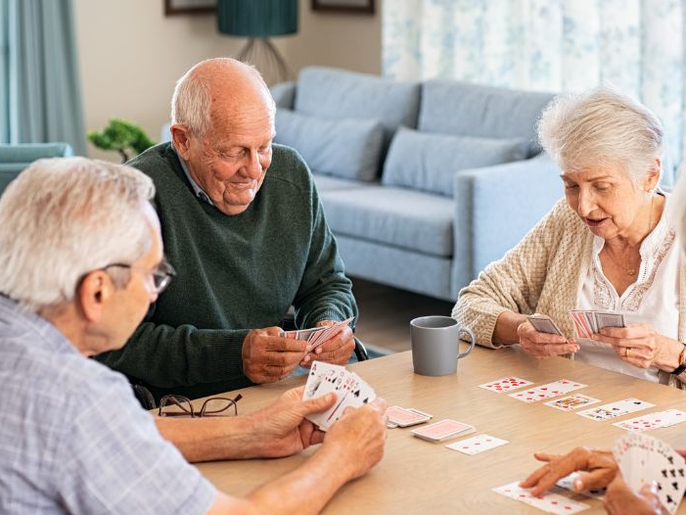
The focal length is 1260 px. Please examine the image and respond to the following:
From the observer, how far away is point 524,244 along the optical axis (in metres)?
2.73

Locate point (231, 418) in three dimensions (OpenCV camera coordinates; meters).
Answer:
(-0.18, 0.26, 2.02)

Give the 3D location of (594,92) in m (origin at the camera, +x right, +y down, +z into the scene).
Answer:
(0.50, -0.33, 2.52)

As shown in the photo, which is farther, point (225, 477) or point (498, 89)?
point (498, 89)

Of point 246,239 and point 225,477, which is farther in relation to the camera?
point 246,239

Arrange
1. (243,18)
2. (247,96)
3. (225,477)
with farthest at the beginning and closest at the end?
(243,18), (247,96), (225,477)

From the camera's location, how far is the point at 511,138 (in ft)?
18.5

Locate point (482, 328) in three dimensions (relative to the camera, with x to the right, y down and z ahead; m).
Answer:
(0.29, 0.14, 2.57)

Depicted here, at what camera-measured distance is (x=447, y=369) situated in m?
2.39

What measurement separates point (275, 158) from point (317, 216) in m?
0.16

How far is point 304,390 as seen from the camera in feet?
6.79

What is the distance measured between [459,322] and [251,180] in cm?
53

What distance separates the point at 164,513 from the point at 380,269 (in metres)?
4.10

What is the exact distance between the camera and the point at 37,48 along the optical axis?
684 cm

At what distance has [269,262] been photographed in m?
2.76

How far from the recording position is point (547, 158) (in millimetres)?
5384

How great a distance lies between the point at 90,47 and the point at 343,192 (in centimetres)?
208

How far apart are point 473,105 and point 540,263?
3279 millimetres

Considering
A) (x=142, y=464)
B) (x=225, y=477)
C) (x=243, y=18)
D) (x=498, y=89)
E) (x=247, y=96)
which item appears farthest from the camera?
(x=243, y=18)

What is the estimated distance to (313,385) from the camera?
2080 mm

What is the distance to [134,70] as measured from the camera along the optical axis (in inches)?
289

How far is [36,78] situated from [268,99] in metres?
4.49

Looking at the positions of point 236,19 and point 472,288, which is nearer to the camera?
point 472,288
